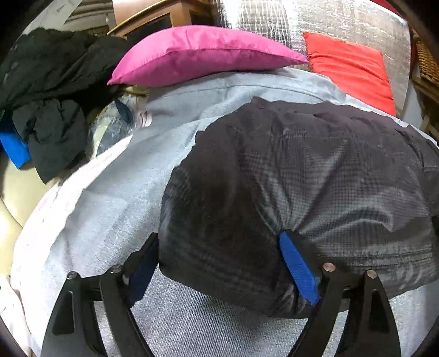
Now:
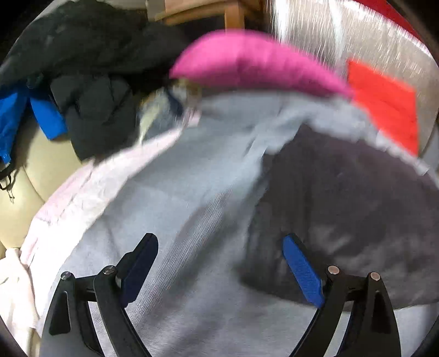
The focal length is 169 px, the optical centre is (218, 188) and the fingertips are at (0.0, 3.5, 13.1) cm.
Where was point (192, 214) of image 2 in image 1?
[143, 213]
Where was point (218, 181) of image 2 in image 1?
[162, 175]
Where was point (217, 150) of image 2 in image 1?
[163, 144]
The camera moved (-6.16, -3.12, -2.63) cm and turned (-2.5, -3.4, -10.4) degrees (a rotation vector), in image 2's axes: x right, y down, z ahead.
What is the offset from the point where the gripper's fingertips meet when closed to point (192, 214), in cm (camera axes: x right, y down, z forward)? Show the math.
Match in image 1: (143, 213)
Lens distortion: too large to triangulate
Depth by eye ≈ 21.5 cm
Right of the camera = (x - centre x) · depth / focal length = (192 - 218) · 21.5 / 169 = -3.3 cm
Down from the camera = (y - centre y) · depth / focal length = (214 - 188) · 21.5 / 169 = 3.3 cm
From the fingertips = (right, down, depth) - fingertips = (-3.3, 3.3, 21.5) - (0.0, 3.5, 13.1) = (-3.3, -0.2, 8.4) cm
Would closing now pinch that exact spot? no
